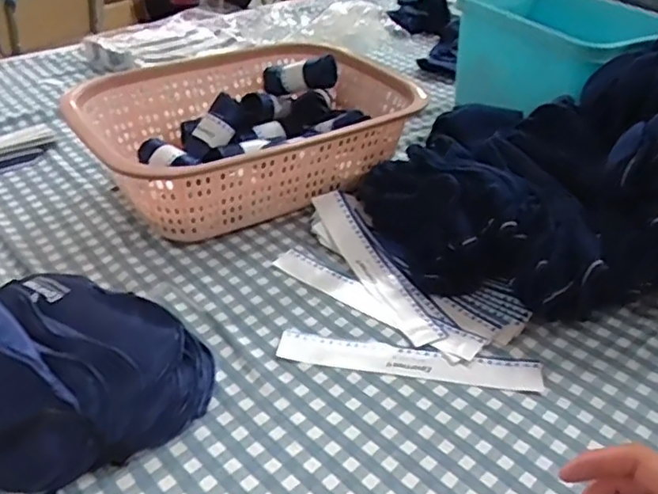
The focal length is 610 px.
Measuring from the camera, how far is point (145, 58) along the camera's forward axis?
0.953 metres

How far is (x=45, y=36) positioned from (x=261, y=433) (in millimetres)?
1769

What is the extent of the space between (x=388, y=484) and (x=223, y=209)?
31.7 cm

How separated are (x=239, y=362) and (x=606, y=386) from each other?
0.302m

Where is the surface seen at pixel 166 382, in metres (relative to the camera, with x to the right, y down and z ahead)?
(-0.117, 0.098, 0.442)

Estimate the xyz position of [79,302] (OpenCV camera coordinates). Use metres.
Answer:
(-0.191, 0.042, 0.469)

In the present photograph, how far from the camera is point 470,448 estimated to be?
1.474 ft

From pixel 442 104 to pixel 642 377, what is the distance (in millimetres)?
530

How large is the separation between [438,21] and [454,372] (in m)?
0.837

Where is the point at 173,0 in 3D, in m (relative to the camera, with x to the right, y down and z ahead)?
(-0.557, -0.883, 2.198)

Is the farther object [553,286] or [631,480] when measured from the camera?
[553,286]

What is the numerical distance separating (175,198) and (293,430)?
0.254 m

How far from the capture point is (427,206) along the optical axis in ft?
1.900

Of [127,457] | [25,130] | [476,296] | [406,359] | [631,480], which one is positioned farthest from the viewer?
[25,130]

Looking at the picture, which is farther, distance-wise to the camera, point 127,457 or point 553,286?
point 553,286

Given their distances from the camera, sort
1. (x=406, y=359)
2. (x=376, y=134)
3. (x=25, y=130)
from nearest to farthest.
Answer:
(x=406, y=359)
(x=376, y=134)
(x=25, y=130)

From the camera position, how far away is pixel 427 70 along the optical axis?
1028 mm

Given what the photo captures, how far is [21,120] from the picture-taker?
857mm

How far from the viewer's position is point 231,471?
431 millimetres

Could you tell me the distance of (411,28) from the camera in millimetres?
1191

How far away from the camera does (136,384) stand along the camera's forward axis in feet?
1.416

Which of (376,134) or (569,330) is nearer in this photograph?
(569,330)

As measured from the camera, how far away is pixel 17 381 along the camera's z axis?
1.347ft
